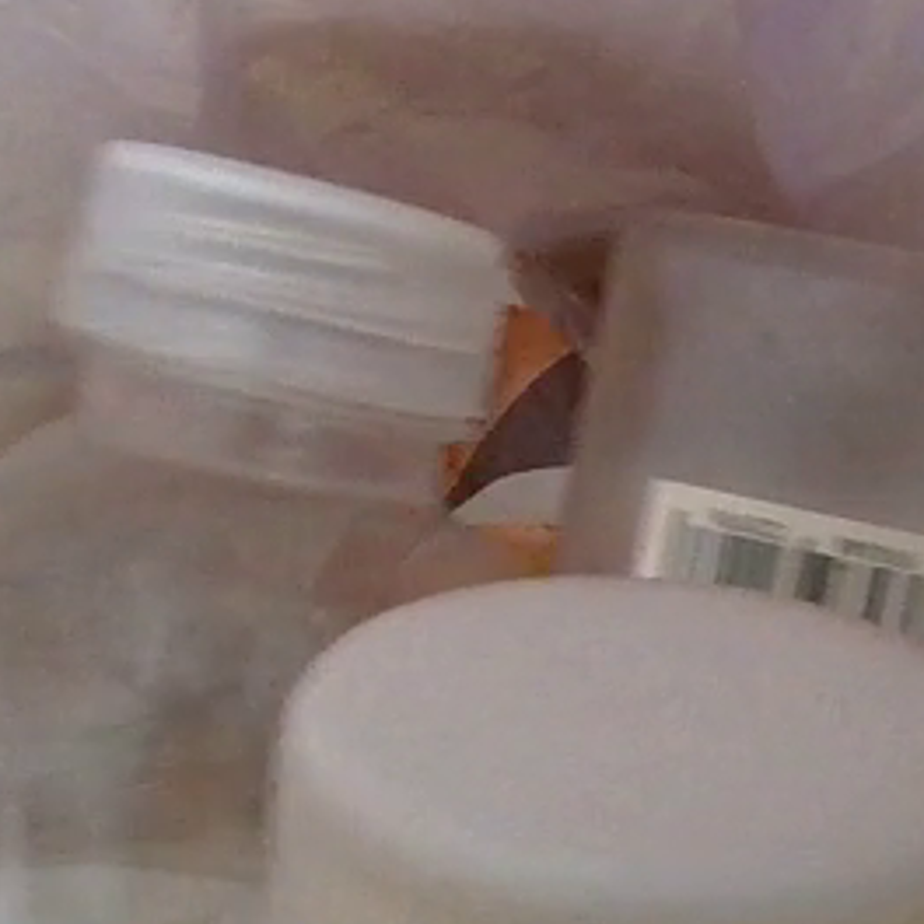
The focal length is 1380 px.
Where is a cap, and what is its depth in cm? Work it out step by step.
Position in the image: (250, 278)
Edge pixels: (262, 391), (311, 180)
Apparent span = √((311 − 262)² + (391 − 180)²) = 217 px
True span ≈ 2.0 cm
Distance = focal length × true span ÷ apparent span = 1380 × 2.0 ÷ 217 = 12.7 cm
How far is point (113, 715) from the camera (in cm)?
13.3
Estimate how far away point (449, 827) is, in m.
0.065
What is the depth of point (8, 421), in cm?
17.5
